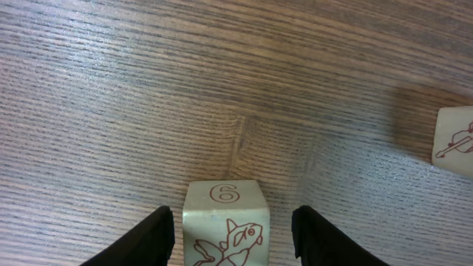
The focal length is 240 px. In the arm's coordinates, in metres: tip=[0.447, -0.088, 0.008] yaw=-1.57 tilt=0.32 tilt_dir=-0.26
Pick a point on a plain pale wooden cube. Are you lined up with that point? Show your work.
Plain pale wooden cube: at (225, 211)
Where the gripper would land: (235, 218)
Error right in the picture ~ -0.004 m
Error up in the picture ~ 0.009 m
Picture right, in the arm's axes = (cos(yaw), sin(yaw)) = (cos(-1.57), sin(-1.57)) = (0.001, -1.000)
Picture up, in the arm's axes = (-sin(yaw), cos(yaw)) = (1.000, 0.001)
Move = error right * picture right + error up * picture up = -0.004 * (0.001, -1.000) + 0.009 * (1.000, 0.001) = (0.009, 0.004) m
Goal = tip + move = (0.447, -0.088) + (0.009, 0.004) = (0.456, -0.084) m
Length of the move = sqrt(0.009**2 + 0.004**2) = 0.010 m
Lined up (within 0.02 m)? 0.010 < 0.02, so yes
